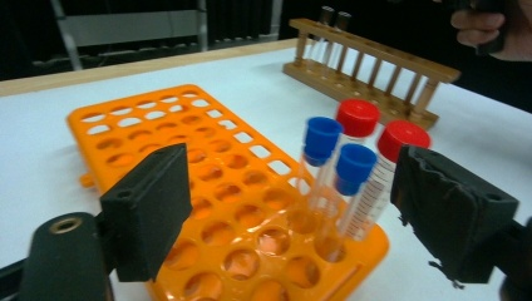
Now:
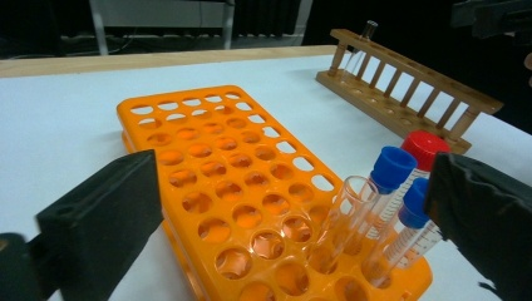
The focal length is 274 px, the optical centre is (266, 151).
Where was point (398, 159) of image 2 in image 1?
[325, 128]
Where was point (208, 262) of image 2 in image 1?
hidden
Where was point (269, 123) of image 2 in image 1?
[226, 116]
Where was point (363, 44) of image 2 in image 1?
[322, 31]
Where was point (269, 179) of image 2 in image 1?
[223, 171]
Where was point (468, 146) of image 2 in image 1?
[435, 118]
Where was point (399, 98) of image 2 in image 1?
[365, 80]
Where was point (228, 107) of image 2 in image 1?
[184, 105]
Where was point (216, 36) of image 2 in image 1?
[193, 45]
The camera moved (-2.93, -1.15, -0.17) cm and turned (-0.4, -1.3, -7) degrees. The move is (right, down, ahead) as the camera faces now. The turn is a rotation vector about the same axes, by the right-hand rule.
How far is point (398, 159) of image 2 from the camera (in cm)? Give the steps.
Same point in image 1: (325, 128)
Lens distortion: small
Corrected for the turn = (325, 128) rotated by (0.4, 1.3, 7) degrees = (334, 134)
Disparity in x = 334 − 398 = -64 px
Pixels from centre = 334 − 266 = 68 px
Depth = (focal length × move right − pixels from centre × move ahead) ÷ disparity = (274 × (-2.93) − 68 × (-0.17)) ÷ (-64) = (-802.82 − (-11.56)) ÷ (-64) = -791.26 ÷ (-64) = 12.4 cm
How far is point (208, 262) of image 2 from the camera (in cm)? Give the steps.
Same point in image 1: hidden, so can't triangulate
Estimated depth ≈ 13.9 cm
